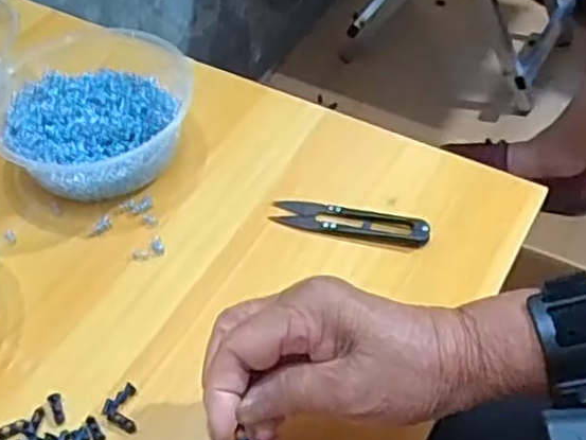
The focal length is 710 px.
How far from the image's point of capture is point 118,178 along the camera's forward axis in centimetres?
47.0

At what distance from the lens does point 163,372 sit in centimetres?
40.9

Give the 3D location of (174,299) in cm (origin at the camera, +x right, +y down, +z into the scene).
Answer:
(-7.3, 4.9, 43.9)

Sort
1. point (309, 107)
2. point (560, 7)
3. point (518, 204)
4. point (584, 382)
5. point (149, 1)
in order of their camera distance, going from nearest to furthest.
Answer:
point (584, 382), point (518, 204), point (309, 107), point (149, 1), point (560, 7)

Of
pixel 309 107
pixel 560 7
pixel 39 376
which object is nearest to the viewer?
pixel 39 376

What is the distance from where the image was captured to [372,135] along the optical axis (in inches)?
20.57

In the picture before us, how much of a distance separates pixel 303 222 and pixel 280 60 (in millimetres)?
841

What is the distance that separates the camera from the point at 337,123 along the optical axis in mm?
527

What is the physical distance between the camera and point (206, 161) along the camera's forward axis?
512 millimetres

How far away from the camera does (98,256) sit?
0.46 m

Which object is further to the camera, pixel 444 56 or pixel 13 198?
pixel 444 56

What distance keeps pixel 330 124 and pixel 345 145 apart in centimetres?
2.4

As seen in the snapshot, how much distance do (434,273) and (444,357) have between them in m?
0.14

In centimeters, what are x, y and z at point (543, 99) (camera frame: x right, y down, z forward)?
(43.6, -21.1, 126.4)

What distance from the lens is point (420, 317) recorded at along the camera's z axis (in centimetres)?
33.3

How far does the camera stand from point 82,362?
41.1 centimetres

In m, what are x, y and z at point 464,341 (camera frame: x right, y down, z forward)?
(0.077, 0.055, 0.326)

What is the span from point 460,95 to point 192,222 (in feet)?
3.10

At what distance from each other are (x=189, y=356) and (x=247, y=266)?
2.93 inches

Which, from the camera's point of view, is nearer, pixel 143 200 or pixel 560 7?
pixel 143 200

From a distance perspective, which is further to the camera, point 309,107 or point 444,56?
point 444,56

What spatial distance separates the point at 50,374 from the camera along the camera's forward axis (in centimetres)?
40.5

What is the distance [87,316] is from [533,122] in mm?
949
